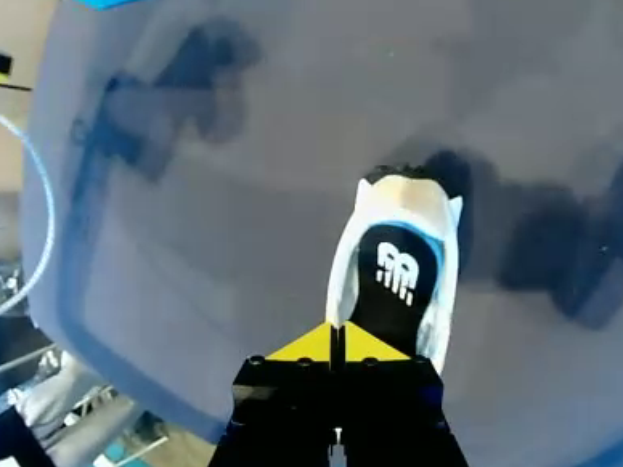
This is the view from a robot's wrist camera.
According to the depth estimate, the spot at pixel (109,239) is forty-three centimetres from the camera.
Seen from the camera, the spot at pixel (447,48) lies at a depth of twenty-six centimetres.
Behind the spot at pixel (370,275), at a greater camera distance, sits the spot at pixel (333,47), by five centimetres.
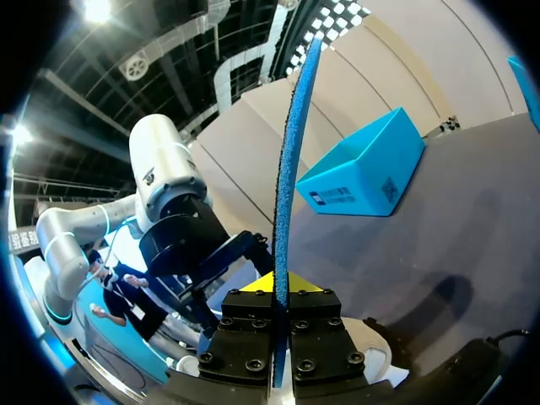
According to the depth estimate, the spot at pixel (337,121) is two hundred two centimetres from the camera.
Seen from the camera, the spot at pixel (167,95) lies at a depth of three hundred fifty-six centimetres.
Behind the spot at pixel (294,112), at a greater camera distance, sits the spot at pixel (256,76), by five hundred three centimetres.
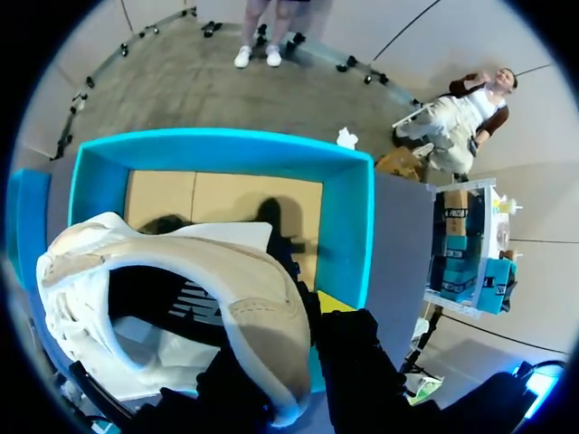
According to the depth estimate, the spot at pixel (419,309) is forty-one centimetres from the camera.
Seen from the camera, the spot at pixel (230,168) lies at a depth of twenty-five centimetres.
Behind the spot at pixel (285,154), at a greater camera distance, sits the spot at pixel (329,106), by ninety-eight centimetres.
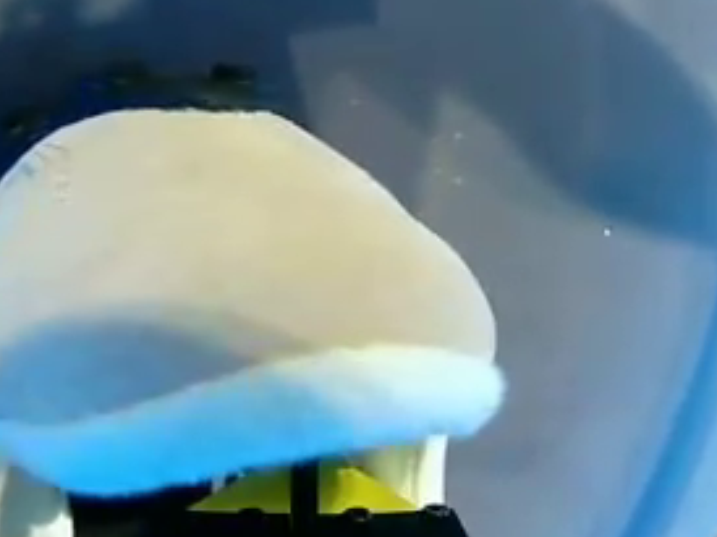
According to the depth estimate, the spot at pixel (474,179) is nineteen centimetres from the camera.
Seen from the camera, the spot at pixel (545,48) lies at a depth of twenty centimetres.
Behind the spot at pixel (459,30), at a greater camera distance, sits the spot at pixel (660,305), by eleven centimetres.
